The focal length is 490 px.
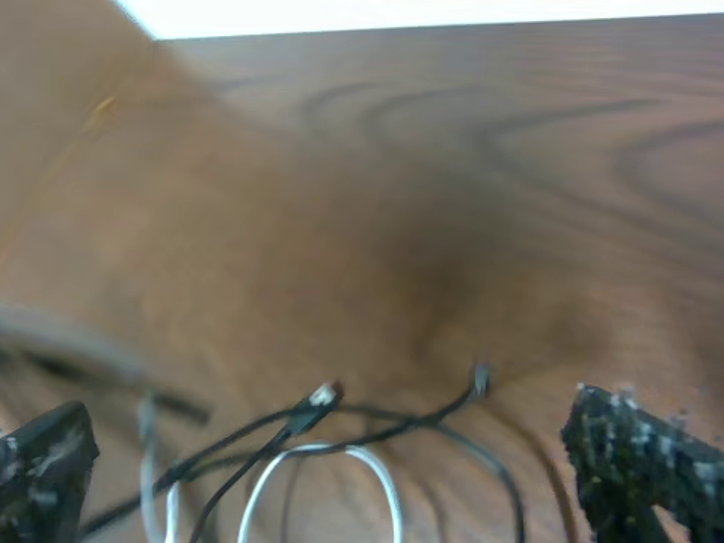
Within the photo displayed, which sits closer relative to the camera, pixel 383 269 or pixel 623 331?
pixel 623 331

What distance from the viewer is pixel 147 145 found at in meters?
0.633

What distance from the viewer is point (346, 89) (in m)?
0.455

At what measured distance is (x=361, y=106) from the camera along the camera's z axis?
0.431 m

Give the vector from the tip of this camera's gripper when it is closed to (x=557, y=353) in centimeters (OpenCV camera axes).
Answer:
(10.6, 0.7, 16.0)

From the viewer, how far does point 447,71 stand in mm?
395

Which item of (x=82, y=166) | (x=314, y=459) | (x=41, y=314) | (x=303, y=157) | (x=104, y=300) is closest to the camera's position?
(x=314, y=459)

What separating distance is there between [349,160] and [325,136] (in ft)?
0.163

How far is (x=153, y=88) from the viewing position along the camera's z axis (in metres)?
0.717

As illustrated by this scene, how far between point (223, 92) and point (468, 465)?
1.677 feet

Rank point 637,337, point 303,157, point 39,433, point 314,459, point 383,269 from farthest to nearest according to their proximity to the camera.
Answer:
point 303,157 → point 383,269 → point 314,459 → point 637,337 → point 39,433

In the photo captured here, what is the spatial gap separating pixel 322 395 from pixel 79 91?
733mm

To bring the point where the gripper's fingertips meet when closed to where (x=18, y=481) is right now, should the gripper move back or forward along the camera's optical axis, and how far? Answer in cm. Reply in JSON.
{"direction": "back", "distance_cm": 2.5}

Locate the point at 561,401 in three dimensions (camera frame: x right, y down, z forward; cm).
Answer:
(9.5, 6.2, 24.3)

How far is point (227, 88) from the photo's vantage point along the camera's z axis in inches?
23.09

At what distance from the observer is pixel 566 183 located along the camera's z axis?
0.973 ft

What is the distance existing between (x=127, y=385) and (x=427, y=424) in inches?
11.20

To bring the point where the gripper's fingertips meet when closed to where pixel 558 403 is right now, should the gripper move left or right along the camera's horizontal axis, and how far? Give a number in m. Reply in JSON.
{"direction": "right", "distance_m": 0.103}

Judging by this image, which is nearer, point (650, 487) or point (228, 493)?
point (650, 487)

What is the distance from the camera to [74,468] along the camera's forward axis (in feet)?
0.279

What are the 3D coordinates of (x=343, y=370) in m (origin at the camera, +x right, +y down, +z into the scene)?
(-0.013, 0.063, 0.313)

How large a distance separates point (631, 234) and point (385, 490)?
0.609 ft

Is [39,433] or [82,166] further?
[82,166]

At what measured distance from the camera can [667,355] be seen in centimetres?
23.1

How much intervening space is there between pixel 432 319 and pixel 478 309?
0.028 meters

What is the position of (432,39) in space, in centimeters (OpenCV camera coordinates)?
(5.9, -19.8, 42.3)

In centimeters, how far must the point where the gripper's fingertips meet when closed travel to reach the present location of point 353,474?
19.9
